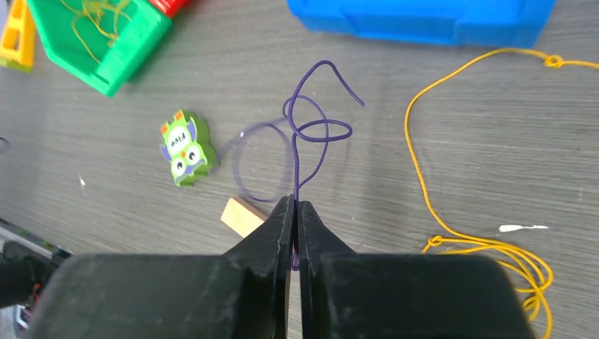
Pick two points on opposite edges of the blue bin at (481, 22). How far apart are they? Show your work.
Real size ~ 14.7 cm
Edge pixels: (304, 24), (544, 24)
Size in the image = 544 - 304 = 240 px
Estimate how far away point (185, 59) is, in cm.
34.1
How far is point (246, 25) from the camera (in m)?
0.304
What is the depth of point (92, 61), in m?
0.356
